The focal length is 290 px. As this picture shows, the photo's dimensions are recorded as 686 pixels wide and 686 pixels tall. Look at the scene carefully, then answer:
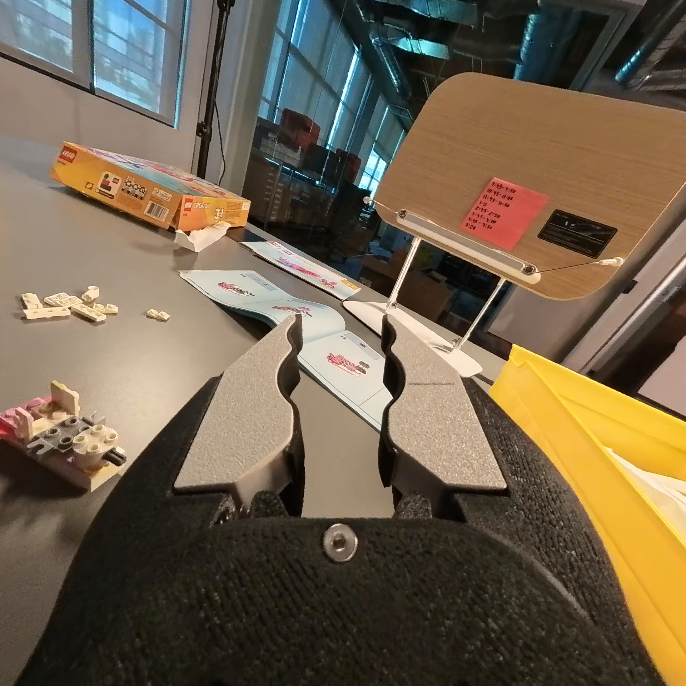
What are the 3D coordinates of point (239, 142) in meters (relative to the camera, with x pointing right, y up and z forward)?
(-1.142, 2.204, 3.167)

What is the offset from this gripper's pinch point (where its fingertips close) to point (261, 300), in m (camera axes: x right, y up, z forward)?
(-0.108, 0.043, 0.230)

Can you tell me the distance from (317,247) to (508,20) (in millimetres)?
3029

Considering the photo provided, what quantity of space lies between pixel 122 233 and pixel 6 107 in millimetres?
2880

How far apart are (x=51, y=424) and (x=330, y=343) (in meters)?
0.248

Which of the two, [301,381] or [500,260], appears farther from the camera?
[500,260]

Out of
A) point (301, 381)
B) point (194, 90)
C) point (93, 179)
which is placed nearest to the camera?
point (301, 381)

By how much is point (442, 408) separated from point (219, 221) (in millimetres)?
630

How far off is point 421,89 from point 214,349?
6099 mm

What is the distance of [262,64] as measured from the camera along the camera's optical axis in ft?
9.706

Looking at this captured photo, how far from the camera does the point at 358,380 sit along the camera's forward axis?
12.09 inches

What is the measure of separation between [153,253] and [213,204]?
21.0cm

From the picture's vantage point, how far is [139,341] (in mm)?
235

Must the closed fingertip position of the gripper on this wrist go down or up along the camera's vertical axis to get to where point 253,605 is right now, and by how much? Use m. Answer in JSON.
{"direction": "down", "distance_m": 0.053}

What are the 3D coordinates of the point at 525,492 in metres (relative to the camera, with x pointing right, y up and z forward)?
(0.039, -0.032, 0.062)

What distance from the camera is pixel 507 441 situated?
72mm

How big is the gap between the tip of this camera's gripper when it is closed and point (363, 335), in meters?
0.264

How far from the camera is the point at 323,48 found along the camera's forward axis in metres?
3.952

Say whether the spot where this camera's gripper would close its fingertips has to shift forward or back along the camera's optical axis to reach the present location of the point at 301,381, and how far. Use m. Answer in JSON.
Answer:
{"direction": "forward", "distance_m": 0.119}

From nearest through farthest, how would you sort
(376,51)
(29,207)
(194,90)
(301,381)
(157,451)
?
(157,451)
(301,381)
(29,207)
(194,90)
(376,51)

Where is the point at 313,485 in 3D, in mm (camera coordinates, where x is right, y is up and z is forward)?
(-19, -91, 184)

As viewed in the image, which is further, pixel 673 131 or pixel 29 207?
pixel 29 207

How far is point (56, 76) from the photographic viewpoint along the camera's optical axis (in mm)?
2075

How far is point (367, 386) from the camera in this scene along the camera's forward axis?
0.305m

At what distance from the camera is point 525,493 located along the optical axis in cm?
6.1

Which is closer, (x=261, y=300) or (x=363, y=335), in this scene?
(x=261, y=300)

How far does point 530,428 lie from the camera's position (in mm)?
208
